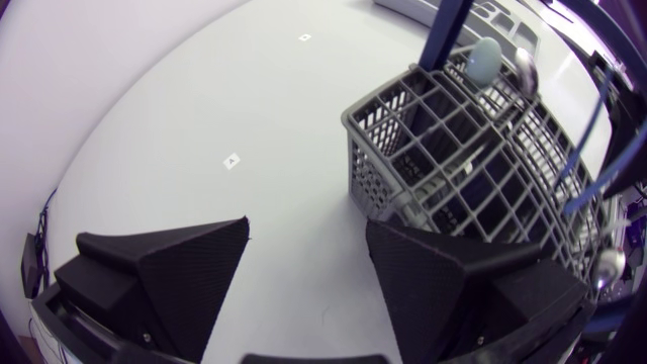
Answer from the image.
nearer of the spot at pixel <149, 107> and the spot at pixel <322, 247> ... spot at pixel <322, 247>
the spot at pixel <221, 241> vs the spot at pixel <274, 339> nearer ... spot at pixel <221, 241>
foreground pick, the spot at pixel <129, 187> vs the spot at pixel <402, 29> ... spot at pixel <129, 187>
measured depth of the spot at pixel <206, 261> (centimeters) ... 7
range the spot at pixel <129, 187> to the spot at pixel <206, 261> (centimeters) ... 31
